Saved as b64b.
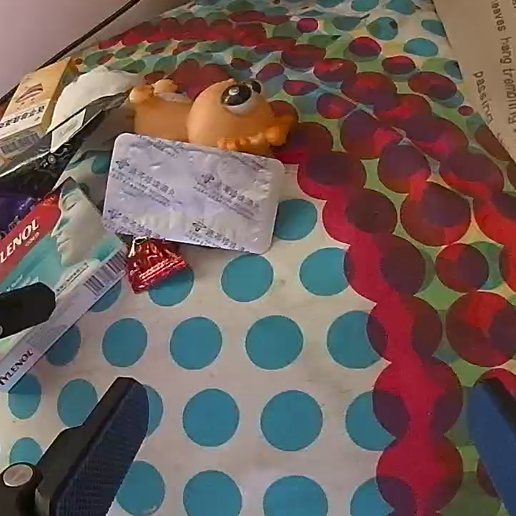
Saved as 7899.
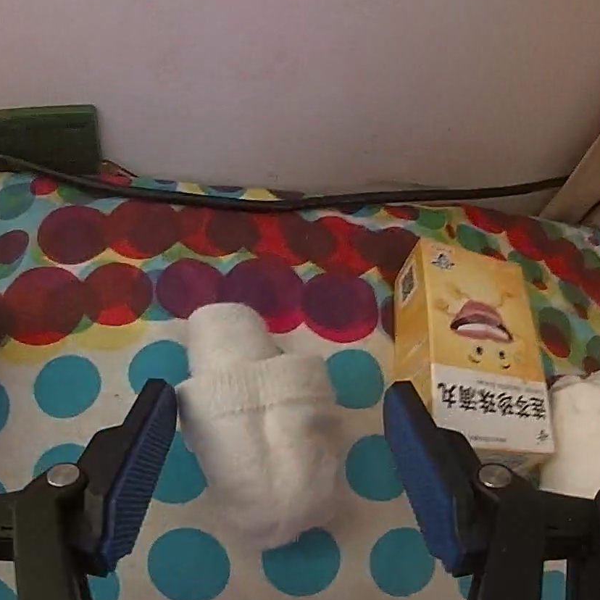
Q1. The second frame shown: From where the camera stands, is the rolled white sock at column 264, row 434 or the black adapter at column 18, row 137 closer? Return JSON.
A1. {"result": "rolled white sock"}

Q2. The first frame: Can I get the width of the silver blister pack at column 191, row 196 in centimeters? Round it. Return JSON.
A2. {"result_cm": 4}

